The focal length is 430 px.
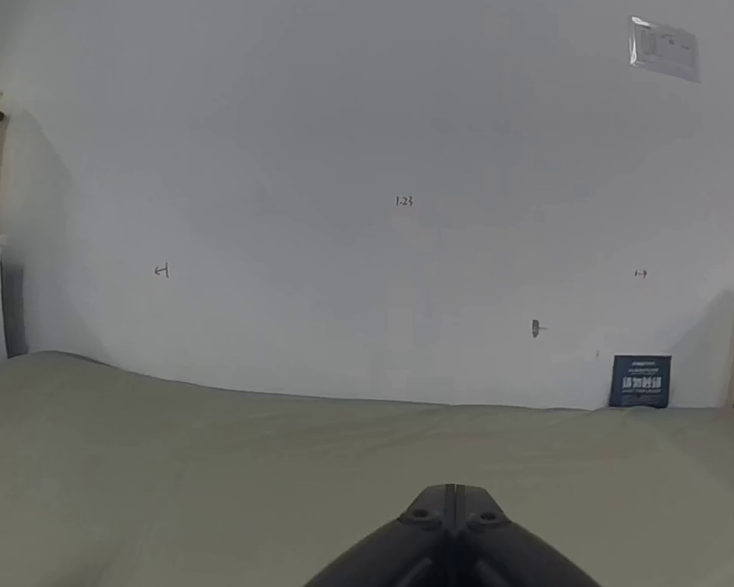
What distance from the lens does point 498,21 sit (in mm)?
931

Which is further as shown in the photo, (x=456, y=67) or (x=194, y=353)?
(x=194, y=353)

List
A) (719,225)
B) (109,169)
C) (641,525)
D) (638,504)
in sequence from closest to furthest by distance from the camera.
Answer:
(641,525), (638,504), (719,225), (109,169)

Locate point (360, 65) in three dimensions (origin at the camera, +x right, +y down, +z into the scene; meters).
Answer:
(-0.036, -0.565, 0.995)

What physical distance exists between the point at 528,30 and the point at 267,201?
0.79m

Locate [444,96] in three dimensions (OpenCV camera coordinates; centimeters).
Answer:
(17.0, -47.8, 97.2)

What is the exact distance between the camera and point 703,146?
87.2cm

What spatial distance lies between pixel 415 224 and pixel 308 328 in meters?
0.36

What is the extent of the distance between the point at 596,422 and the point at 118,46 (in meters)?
1.68

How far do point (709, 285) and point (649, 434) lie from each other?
492mm

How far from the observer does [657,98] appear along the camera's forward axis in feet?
2.90

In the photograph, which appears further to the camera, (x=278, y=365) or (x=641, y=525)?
(x=278, y=365)

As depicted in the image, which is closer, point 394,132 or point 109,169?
point 394,132

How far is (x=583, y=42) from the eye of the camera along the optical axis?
90.1cm

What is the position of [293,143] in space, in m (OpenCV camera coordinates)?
(-0.191, -0.365, 1.036)

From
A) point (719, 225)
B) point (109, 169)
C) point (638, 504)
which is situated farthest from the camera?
point (109, 169)

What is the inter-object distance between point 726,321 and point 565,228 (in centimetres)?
55.7

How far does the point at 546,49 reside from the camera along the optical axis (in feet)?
3.02

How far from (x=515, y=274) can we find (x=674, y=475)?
22.95 inches

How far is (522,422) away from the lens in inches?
33.26

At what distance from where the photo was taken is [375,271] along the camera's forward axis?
3.395ft

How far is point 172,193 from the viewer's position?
3.600 feet

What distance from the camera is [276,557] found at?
434 millimetres
